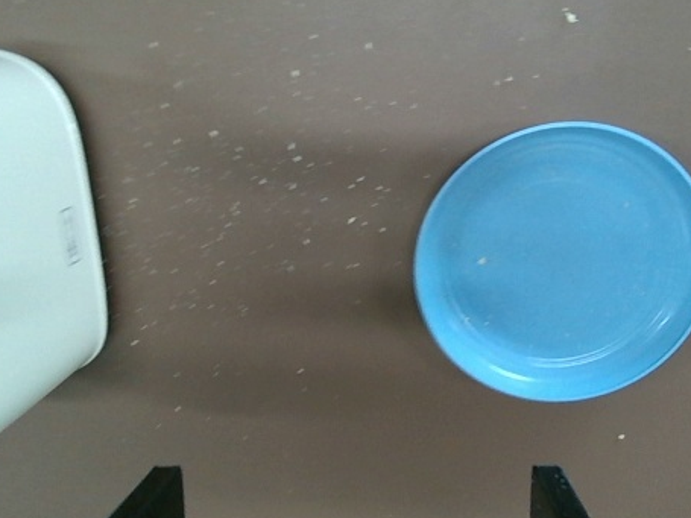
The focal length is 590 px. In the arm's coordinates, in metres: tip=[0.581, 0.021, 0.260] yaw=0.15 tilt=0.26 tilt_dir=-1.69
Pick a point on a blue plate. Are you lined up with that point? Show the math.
Blue plate: pixel (565, 252)
Where the gripper would land: (407, 217)
Error right in the picture ≈ 0.111 m
Error up in the picture ≈ -0.024 m
Picture right, in the arm's axes = (cos(yaw), sin(yaw)) = (cos(0.15), sin(0.15)) = (0.989, 0.149)
Picture up, in the arm's axes = (-sin(yaw), cos(yaw)) = (-0.149, 0.989)
Move = error right · picture right + error up · picture up = 0.111 · (0.989, 0.149) + (-0.024) · (-0.149, 0.989) = (0.113, -0.007) m
New position = tip + move = (0.581, 0.021) + (0.113, -0.007) = (0.694, 0.014) m
Length of the move = √(0.113² + (-0.007)²) = 0.113 m
Lined up (within 0.02 m)? 0.113 ≥ 0.02, so no
